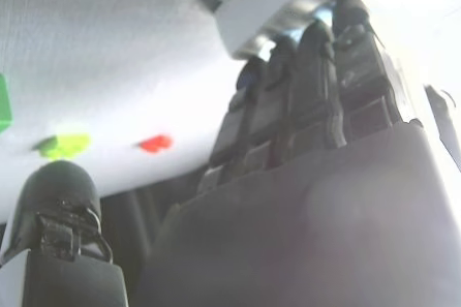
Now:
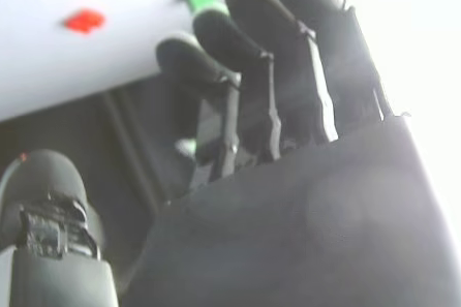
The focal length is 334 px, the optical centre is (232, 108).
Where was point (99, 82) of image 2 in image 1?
[132, 184]
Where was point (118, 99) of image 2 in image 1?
[141, 200]
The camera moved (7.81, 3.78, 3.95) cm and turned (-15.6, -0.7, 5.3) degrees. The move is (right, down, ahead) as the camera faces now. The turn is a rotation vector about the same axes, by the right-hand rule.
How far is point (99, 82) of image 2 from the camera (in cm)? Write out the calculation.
In image 1: (132, 184)
Lens distortion: small
Without the rotation = (132, 184) rotated by (15.6, 0.7, -5.3) degrees = (142, 100)
Parallax in x = 142 - 99 = 43 px
Pixels from centre = 142 - 232 = -90 px
Depth = (focal length * move right - pixels from centre * move ahead) / parallax = (334 * 7.81 - (-90) * 3.95) / 43 = (2608.54 - (-355.5)) / 43 = 2964.04 / 43 = 68.9 cm
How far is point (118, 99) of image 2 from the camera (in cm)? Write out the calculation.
In image 1: (141, 200)
Lens distortion: small
Without the rotation = (141, 200) rotated by (15.6, 0.7, -5.3) degrees = (153, 114)
Parallax in x = 153 - 118 = 35 px
Pixels from centre = 153 - 232 = -79 px
Depth = (focal length * move right - pixels from centre * move ahead) / parallax = (334 * 7.81 - (-79) * 3.95) / 35 = (2608.54 - (-312.05)) / 35 = 2920.59 / 35 = 83.4 cm
